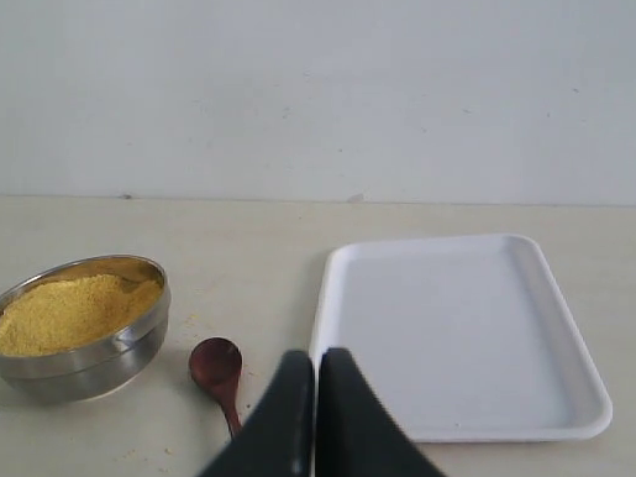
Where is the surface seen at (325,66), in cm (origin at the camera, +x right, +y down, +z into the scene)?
(0.8, -18.5, 65.0)

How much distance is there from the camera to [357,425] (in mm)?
88

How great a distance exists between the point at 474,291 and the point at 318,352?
15.6cm

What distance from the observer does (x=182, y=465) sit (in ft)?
1.284

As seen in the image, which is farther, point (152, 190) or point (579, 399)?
point (152, 190)

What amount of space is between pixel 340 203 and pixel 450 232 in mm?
154

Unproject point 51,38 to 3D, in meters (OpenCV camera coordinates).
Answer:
(-0.317, -0.237, 0.728)

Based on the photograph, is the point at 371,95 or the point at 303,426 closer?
the point at 303,426

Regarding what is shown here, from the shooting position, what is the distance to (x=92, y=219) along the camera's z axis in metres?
0.779

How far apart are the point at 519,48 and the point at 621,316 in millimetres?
271

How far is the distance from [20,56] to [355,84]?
0.422 meters

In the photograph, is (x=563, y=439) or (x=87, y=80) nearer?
(x=563, y=439)

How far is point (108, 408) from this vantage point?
0.450 m

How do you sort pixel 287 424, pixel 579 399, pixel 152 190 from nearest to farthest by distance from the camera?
pixel 287 424 → pixel 579 399 → pixel 152 190

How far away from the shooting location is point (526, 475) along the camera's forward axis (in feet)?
1.161

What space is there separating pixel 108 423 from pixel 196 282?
0.622 feet

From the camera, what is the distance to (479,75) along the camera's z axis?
61.0 cm

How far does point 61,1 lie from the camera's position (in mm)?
699

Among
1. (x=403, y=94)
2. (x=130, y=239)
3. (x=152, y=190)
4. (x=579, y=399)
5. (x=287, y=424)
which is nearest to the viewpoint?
(x=287, y=424)

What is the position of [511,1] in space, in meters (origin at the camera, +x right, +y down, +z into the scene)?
(0.181, -0.221, 0.568)

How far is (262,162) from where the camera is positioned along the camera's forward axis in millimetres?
733

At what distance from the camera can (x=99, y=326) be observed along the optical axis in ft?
1.573

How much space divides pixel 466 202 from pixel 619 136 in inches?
6.48
